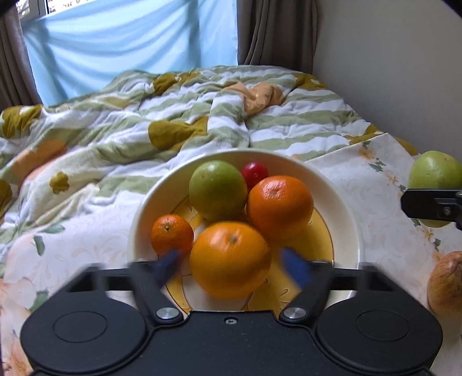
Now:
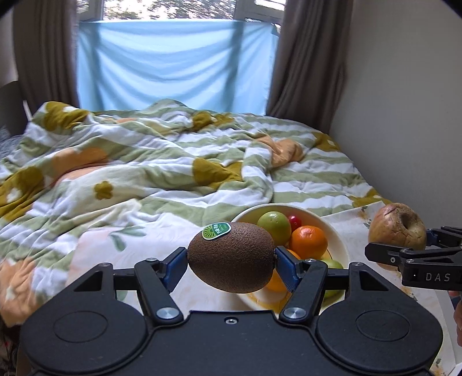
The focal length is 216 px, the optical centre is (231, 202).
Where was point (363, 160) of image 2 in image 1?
[355, 96]
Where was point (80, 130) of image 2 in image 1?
[35, 127]
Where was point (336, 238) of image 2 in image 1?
[330, 191]
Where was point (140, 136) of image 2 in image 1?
[95, 114]
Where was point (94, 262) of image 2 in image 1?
[21, 273]
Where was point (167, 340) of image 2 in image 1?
on the gripper
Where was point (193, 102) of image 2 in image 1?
[158, 67]
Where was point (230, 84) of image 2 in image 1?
[194, 40]
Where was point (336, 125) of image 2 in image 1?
[319, 64]
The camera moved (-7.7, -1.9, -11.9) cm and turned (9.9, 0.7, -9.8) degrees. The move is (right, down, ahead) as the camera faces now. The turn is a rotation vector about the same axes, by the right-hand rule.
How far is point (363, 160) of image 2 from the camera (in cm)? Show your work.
In image 1: (355, 96)
Lens distortion: too large to triangulate
Depth ≈ 100.3 cm
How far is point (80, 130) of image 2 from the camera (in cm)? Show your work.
In image 1: (35, 127)
Lens distortion: too large to triangulate
Depth ≈ 65.7 cm
